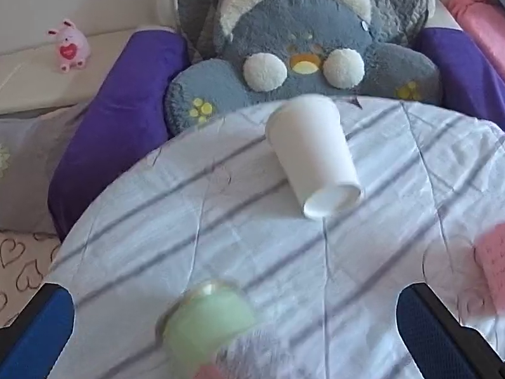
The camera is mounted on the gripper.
Check the length of the white paper cup at (306, 138).
=> 109 mm
How much is the width of the white paper cup at (306, 138)?
=> 60 mm
Along the viewing direction, how far away is the white paper cup at (306, 138)?
=> 329 mm
Let me know the depth of the grey cat cushion at (281, 44).
=> 841 mm
